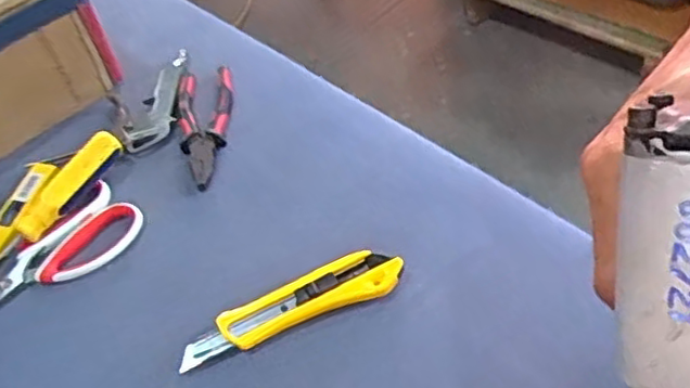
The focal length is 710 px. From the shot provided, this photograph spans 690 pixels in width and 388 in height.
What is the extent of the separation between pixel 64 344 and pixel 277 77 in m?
0.314

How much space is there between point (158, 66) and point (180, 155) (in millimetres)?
153

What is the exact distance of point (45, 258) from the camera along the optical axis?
58.9 cm

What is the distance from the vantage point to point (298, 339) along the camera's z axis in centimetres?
51.6

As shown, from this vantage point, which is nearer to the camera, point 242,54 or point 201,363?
point 201,363

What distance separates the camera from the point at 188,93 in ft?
2.270

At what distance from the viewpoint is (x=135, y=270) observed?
57.3cm

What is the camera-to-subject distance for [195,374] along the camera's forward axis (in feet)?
1.669

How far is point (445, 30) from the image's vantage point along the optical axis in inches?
81.29

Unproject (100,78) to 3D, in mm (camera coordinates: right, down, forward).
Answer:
(-247, -117, 720)

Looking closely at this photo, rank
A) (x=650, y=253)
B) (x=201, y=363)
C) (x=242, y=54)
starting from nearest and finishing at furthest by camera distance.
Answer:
1. (x=650, y=253)
2. (x=201, y=363)
3. (x=242, y=54)

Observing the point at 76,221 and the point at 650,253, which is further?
the point at 76,221

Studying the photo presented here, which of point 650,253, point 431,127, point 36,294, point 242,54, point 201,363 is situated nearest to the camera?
point 650,253

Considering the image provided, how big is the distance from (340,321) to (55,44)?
1.262 feet

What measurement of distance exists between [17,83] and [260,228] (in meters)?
0.278

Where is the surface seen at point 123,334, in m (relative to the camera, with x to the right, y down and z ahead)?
(-0.169, 0.107, 0.542)

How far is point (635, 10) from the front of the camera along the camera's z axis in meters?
1.632

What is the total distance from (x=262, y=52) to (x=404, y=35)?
4.495 ft

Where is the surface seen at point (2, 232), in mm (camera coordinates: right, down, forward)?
(-290, 33, 605)

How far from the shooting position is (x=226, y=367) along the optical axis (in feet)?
1.663

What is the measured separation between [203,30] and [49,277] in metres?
0.324

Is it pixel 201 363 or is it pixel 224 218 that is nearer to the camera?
pixel 201 363

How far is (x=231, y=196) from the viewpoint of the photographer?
61.5 cm
